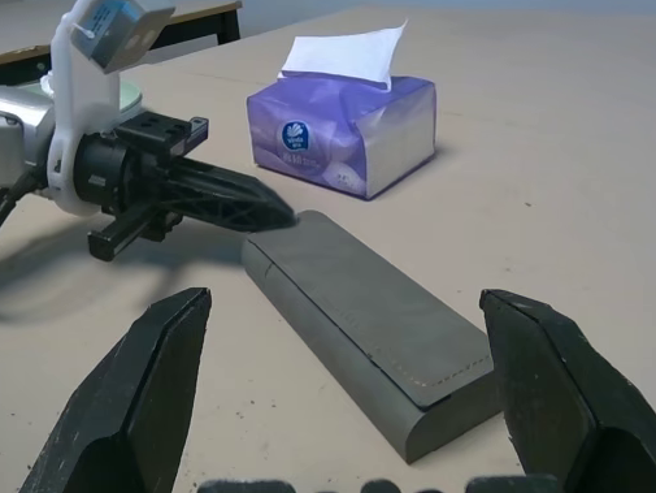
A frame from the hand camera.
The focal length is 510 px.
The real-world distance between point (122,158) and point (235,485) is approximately 24.1 centimetres.
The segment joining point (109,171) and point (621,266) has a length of 28.3 centimetres.
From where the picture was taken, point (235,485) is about 6.2 centimetres away.
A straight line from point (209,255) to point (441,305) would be 15.3 centimetres long.
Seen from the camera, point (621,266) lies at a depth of 29.0 centimetres.
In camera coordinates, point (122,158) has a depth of 26.9 centimetres.
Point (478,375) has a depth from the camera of 18.9 centimetres.
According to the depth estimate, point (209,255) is 31.3 centimetres from the camera.
